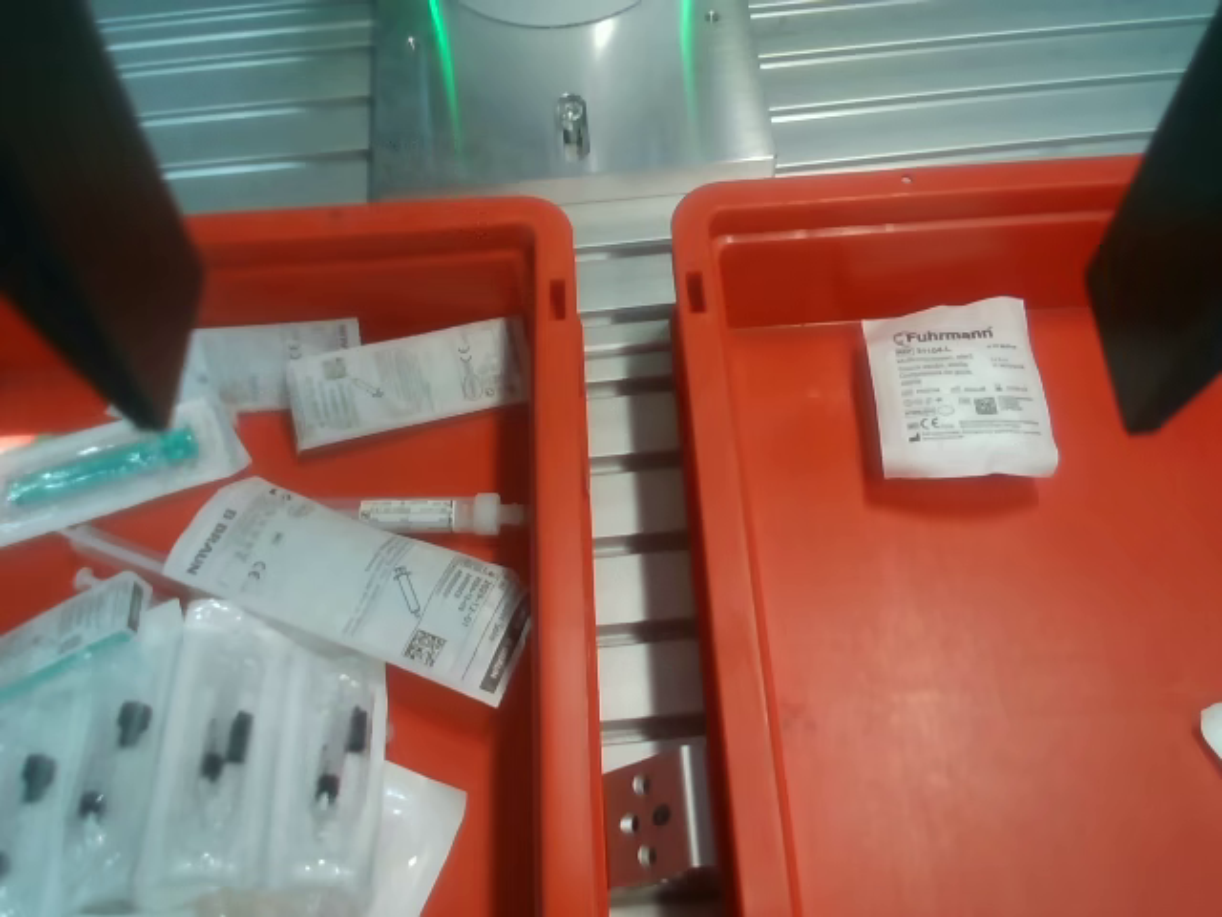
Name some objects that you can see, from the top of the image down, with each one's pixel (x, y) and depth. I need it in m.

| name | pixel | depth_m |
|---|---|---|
| metal base plate | [464, 100] | 0.617 |
| metal bracket | [571, 109] | 0.606 |
| white Fuhrmann packet | [245, 367] | 0.524 |
| white Fuhrmann packet | [445, 373] | 0.519 |
| white Fuhrmann packet | [959, 392] | 0.486 |
| clear blister pack | [50, 484] | 0.497 |
| white Fuhrmann packet | [459, 621] | 0.449 |
| red plastic bin | [984, 696] | 0.451 |
| clear blister pack | [42, 734] | 0.421 |
| red plastic bin | [527, 767] | 0.442 |
| clear blister pack | [109, 799] | 0.388 |
| clear blister pack | [327, 810] | 0.393 |
| metal bracket | [657, 816] | 0.410 |
| clear blister pack | [207, 824] | 0.379 |

